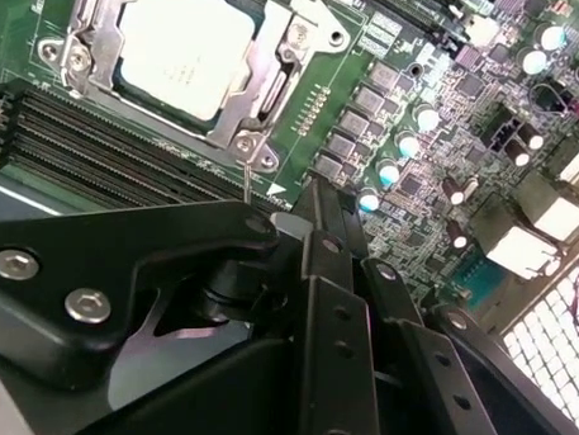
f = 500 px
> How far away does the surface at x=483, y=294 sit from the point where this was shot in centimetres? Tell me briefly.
Roughly 23 cm.
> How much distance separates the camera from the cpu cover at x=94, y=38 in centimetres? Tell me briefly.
19 cm or so.
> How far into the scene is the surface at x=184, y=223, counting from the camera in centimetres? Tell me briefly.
Around 10 cm.
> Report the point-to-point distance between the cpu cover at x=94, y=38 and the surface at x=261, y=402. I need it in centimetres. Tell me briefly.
Best guess: 16 cm.
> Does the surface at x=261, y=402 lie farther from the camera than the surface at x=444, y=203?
no
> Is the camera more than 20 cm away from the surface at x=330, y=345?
no
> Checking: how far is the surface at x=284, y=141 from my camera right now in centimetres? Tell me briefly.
Looks like 21 cm.
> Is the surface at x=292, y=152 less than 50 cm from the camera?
yes
